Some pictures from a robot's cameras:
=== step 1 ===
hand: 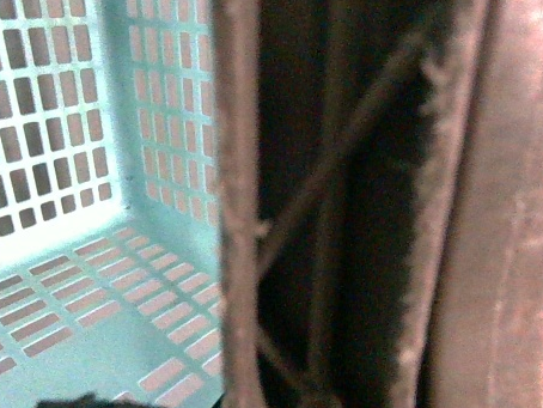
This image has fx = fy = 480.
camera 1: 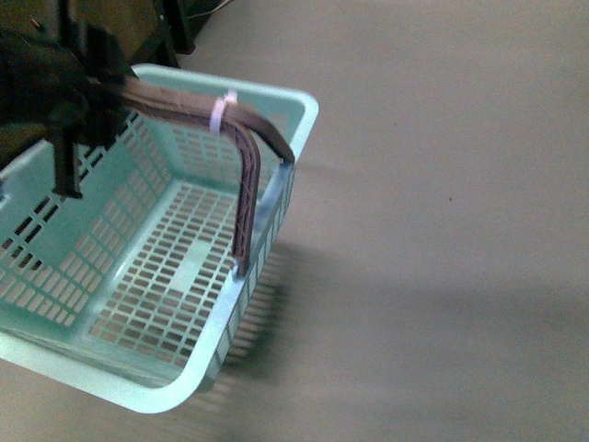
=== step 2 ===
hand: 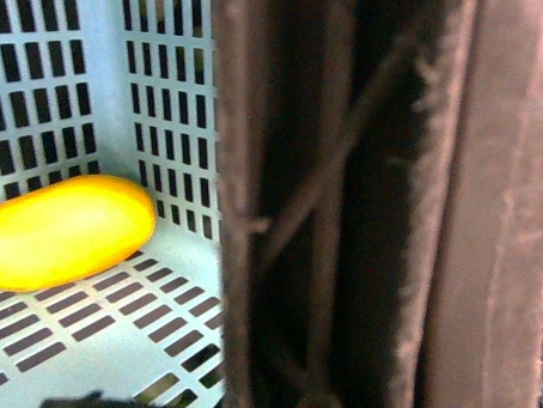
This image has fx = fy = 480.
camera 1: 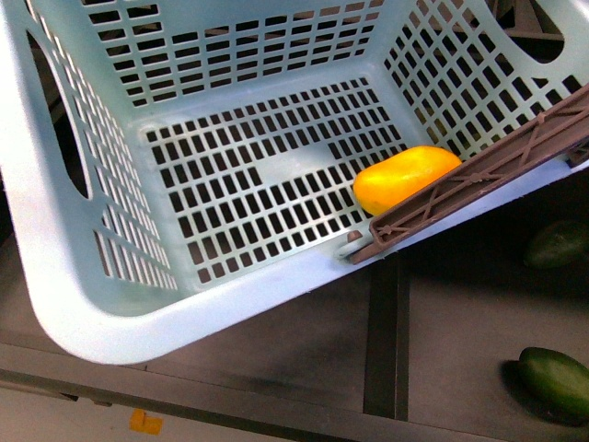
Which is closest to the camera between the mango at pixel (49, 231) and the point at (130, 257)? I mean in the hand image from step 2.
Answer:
The mango at pixel (49, 231).
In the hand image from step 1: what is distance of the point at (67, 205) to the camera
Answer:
Looks like 32.1 centimetres.
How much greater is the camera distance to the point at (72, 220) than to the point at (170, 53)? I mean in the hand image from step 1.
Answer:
Around 5.4 centimetres, I think.
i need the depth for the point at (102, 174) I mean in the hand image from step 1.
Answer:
It's about 33.2 centimetres away.
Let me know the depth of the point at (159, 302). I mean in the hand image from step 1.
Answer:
The depth is 28.5 centimetres.
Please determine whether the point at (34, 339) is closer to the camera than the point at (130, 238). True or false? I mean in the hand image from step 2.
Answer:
true
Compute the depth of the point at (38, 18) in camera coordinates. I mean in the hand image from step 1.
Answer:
27.5 centimetres.
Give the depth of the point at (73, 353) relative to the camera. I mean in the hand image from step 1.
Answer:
Approximately 25.4 centimetres.
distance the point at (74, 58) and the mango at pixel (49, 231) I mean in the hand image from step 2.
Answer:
Estimated: 10.9 centimetres.
